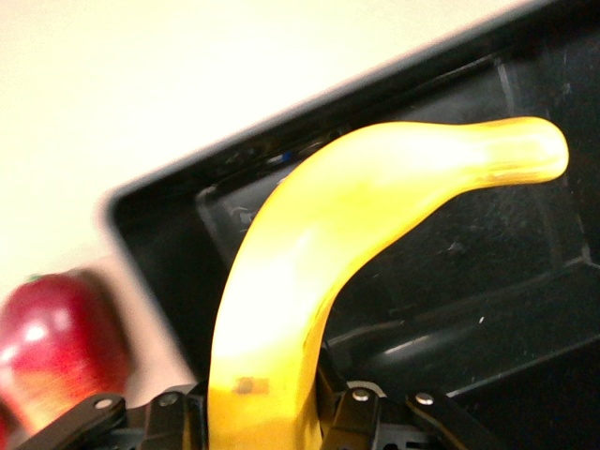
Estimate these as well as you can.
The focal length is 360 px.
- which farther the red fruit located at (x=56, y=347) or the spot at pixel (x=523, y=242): the spot at pixel (x=523, y=242)
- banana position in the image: (x=309, y=272)
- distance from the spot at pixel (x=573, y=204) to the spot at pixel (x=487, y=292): 83 mm
